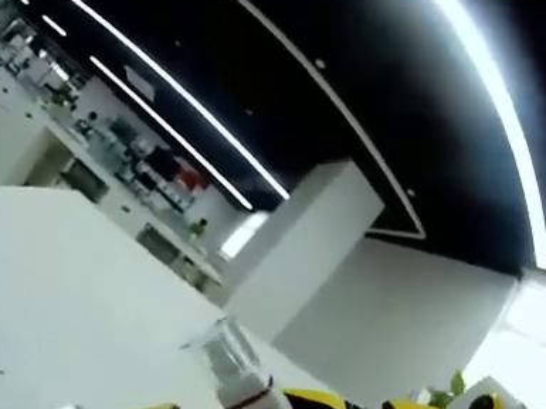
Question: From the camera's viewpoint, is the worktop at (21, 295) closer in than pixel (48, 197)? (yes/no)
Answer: yes

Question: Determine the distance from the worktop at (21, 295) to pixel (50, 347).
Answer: 0.2 feet

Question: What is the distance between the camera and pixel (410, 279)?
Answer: 10.6 feet

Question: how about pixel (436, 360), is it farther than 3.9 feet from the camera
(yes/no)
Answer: yes

